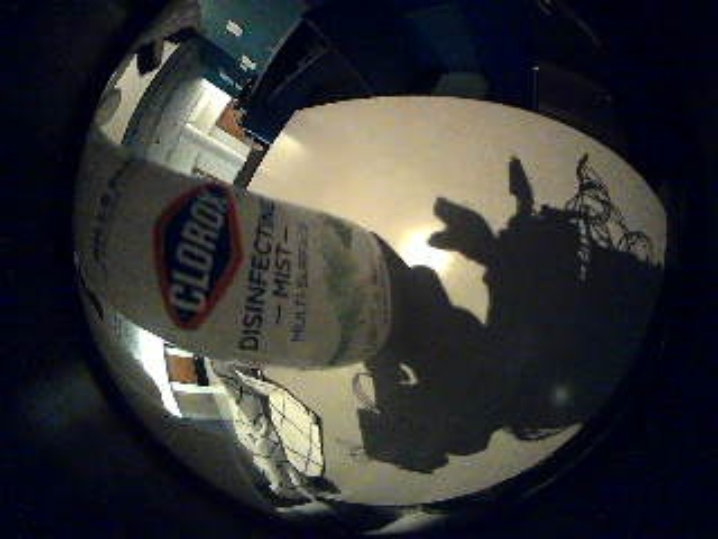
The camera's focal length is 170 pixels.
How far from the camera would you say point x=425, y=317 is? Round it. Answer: Estimated at 0.10 m.
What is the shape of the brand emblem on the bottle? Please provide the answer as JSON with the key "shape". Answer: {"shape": "diamond"}
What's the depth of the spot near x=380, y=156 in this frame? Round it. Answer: 0.17 m, roughly.
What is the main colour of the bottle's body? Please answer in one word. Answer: White
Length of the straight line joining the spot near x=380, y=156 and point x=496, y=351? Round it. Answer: ~0.19 m
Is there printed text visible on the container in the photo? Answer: Yes, printed text is visible on the container.
